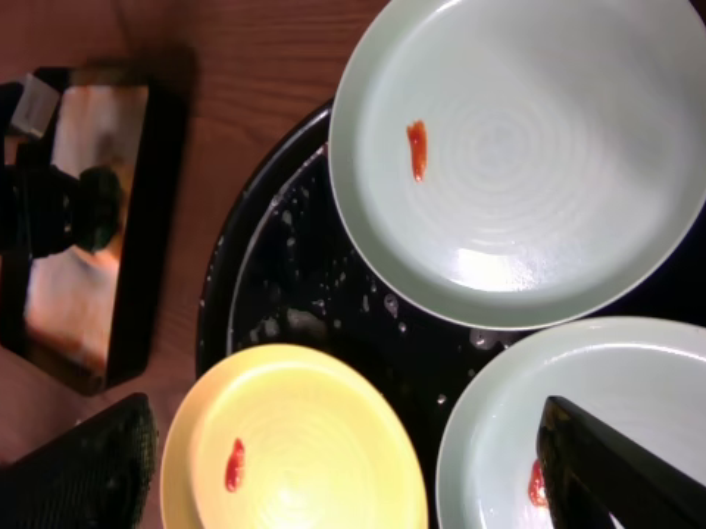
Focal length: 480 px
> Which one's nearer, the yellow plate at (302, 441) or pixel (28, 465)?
Pixel (28, 465) is nearer.
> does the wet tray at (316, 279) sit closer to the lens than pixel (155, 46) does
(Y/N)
Y
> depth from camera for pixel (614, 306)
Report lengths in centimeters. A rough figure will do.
I'd estimate 23 centimeters.
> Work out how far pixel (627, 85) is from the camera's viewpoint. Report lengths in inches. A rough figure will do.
Estimated at 8 inches.
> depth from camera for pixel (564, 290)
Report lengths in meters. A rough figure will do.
Estimated at 0.24 meters.
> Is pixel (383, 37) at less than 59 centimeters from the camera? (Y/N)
Y
